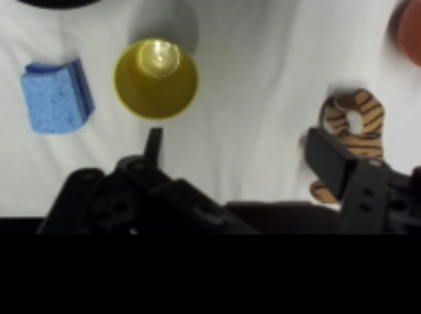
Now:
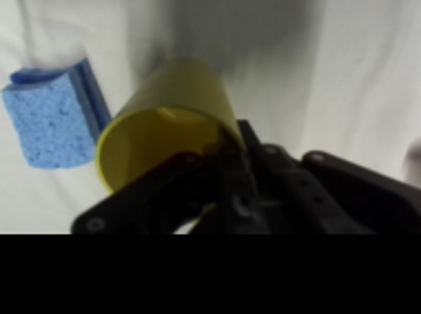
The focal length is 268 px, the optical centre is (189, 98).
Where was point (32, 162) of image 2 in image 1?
[35, 128]
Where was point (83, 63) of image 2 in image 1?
[76, 61]
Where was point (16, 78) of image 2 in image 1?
[30, 69]
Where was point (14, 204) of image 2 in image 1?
[12, 165]
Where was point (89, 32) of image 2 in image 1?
[83, 41]
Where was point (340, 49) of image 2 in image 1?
[249, 66]
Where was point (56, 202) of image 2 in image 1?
[45, 165]
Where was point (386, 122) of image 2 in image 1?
[283, 118]
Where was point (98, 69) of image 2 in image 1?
[87, 67]
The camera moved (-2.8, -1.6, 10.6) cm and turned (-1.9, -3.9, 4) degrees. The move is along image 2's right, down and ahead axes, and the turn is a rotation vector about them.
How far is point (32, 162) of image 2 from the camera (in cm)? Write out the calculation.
In image 1: (35, 128)
Lens distortion: small
Corrected for the turn = (35, 128) rotated by (1.9, 3.9, -4) degrees = (61, 128)
Parallax in y = 128 - 162 = -34 px
Pixels from centre = 128 - 98 = 30 px
Depth = (focal length × move down - pixels from centre × move ahead) / parallax = (268 × (-1.6) - 30 × 10.6) / (-34) = (-428.8 - 318) / (-34) = -746.8 / (-34) = 22.0 cm
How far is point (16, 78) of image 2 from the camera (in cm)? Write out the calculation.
In image 1: (30, 69)
Lens distortion: small
Corrected for the turn = (30, 69) rotated by (1.9, 3.9, -4) degrees = (51, 71)
Parallax in x = 51 - 16 = 35 px
Pixels from centre = 51 - 189 = -138 px
Depth = (focal length × move right - pixels from centre × move ahead) / parallax = (268 × (-2.8) - (-138) × 10.6) / 35 = (-750.4 - (-1462.8)) / 35 = 712.4 / 35 = 20.4 cm
